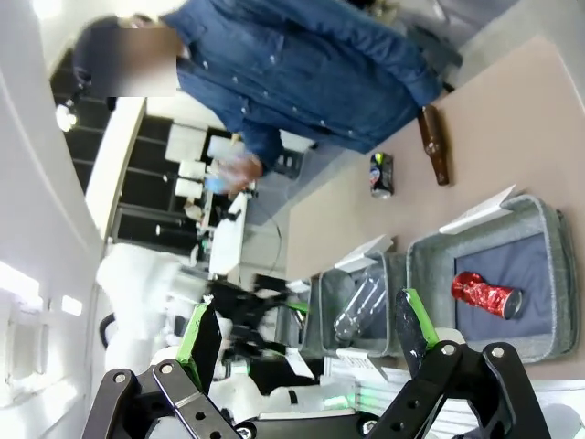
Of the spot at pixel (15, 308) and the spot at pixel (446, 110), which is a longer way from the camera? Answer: the spot at pixel (15, 308)
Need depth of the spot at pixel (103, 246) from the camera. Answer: 203.9 inches
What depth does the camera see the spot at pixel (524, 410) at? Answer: 2.7 inches
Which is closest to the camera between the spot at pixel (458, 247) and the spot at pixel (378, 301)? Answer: the spot at pixel (458, 247)
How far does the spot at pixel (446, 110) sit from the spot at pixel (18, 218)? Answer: 108.6 inches
